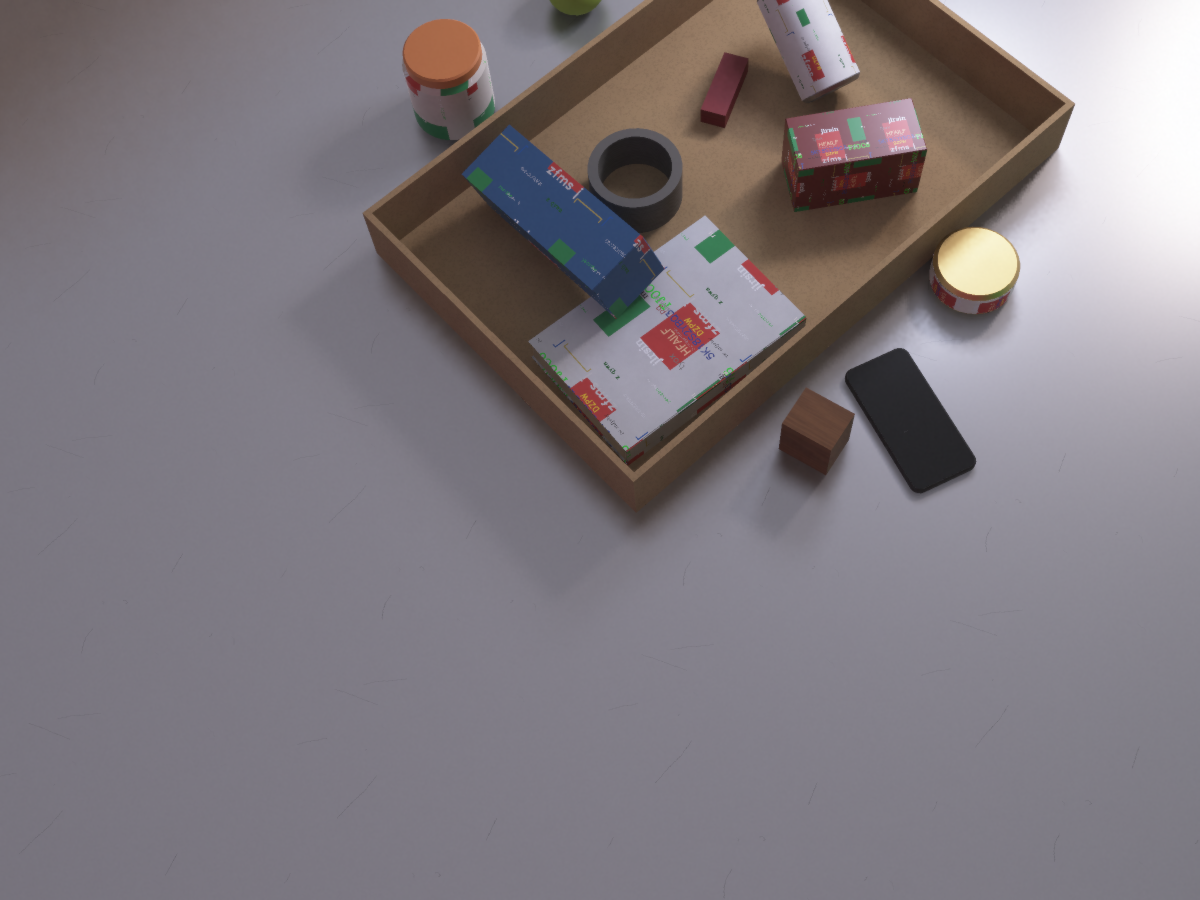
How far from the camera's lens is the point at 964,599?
53.92 inches

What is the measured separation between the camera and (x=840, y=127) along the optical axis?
1497 millimetres

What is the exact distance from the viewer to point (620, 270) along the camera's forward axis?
1.418 meters

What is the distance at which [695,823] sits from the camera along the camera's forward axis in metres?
1.300

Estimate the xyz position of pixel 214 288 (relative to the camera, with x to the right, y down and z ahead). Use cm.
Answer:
(-40.0, -16.7, 155.1)

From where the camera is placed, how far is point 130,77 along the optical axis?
1.671 metres

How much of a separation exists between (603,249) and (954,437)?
0.379m

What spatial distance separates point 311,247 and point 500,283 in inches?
8.15

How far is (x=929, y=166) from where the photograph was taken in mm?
1561

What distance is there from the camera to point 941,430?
56.35 inches

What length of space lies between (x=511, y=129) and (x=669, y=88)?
0.213 metres

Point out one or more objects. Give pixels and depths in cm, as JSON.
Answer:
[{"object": "block", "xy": [724, 90], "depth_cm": 158.9}, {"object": "book", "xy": [668, 342], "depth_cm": 145.5}]

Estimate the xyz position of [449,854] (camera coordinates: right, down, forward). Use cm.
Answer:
(-13.1, 35.2, 130.1)

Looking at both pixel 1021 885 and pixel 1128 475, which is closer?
pixel 1021 885

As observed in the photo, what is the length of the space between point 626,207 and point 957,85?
0.397 m

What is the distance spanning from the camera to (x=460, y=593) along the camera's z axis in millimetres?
1399

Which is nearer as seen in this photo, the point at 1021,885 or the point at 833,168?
the point at 1021,885

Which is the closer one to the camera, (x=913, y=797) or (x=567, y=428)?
(x=913, y=797)
